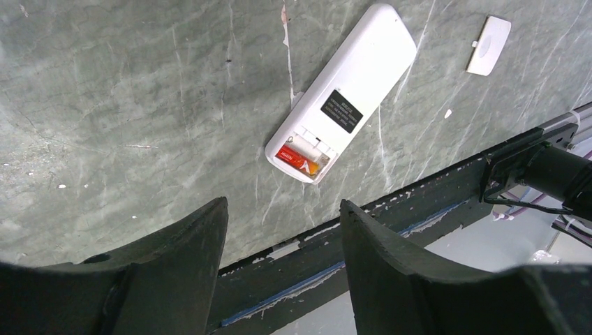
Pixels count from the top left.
### Could you check if the point at [382, 301] is closer to the camera than 20 cm? True or false?
True.

### please estimate depth for the point at [400, 135]
I need it in cm.
28.5 cm.

### Which is closer: the point at [334, 75], the point at [259, 220]?
The point at [334, 75].

### Can you see whether the point at [109, 262] or the point at [38, 98] is farther from the camera?
The point at [38, 98].

